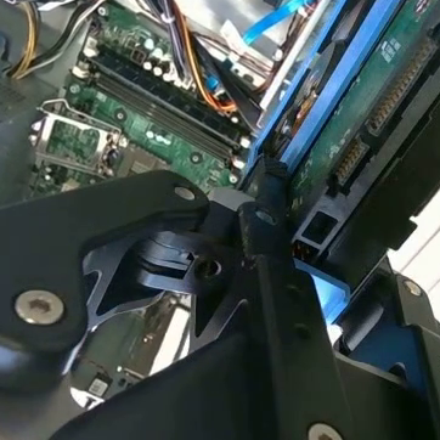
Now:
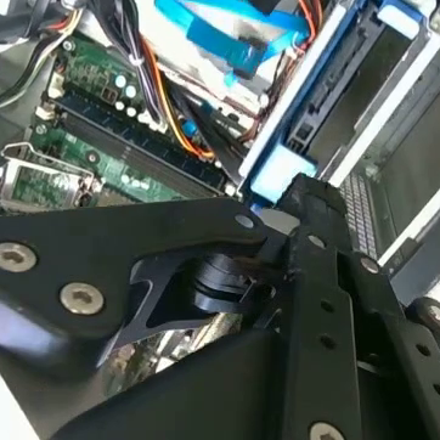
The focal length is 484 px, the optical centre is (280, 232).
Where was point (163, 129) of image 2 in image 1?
[186, 86]
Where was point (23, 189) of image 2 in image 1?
[56, 145]
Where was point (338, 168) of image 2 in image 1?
hidden
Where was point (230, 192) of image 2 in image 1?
[245, 145]
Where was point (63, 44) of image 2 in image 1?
[98, 9]
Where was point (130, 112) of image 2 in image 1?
[157, 72]
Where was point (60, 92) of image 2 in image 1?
[95, 53]
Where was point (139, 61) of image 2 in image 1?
[170, 19]
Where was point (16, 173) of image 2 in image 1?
[51, 128]
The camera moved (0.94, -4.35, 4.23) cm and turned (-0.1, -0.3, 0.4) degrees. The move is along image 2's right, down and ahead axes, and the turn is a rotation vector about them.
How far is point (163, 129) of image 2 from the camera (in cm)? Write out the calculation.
In image 1: (186, 86)
Lens distortion: small
Corrected for the turn = (186, 86) rotated by (0.1, 0.3, -0.4) degrees = (188, 86)
Disparity in y = 86 − 129 = -43 px
Pixels from centre = 86 − 232 = -146 px
Depth = (focal length × move down − pixels from centre × move ahead) ÷ disparity = (484 × (-4.35) − (-146) × 4.23) ÷ (-43) = (-2105.4 − (-617.58)) ÷ (-43) = -1487.82 ÷ (-43) = 34.6 cm
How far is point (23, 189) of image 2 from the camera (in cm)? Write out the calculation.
In image 1: (56, 145)
Lens distortion: small
Corrected for the turn = (56, 145) rotated by (0.1, 0.3, -0.4) degrees = (58, 146)
Disparity in y = 146 − 189 = -43 px
Pixels from centre = 146 − 232 = -86 px
Depth = (focal length × move down − pixels from centre × move ahead) ÷ disparity = (484 × (-4.35) − (-86) × 4.23) ÷ (-43) = (-2105.4 − (-363.78)) ÷ (-43) = -1741.62 ÷ (-43) = 40.5 cm
